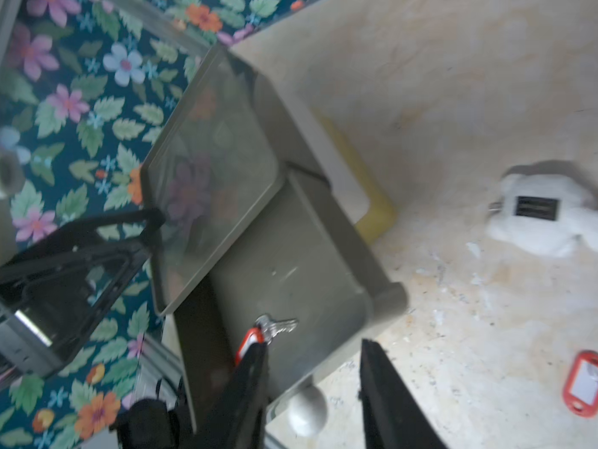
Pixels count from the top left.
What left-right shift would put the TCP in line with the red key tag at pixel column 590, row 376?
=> Right 23.5 cm
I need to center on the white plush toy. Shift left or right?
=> Right
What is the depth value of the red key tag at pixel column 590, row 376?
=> Around 23.8 cm
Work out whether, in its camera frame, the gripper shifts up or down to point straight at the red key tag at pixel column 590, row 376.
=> Down
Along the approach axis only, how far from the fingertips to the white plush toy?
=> Around 15.0 cm
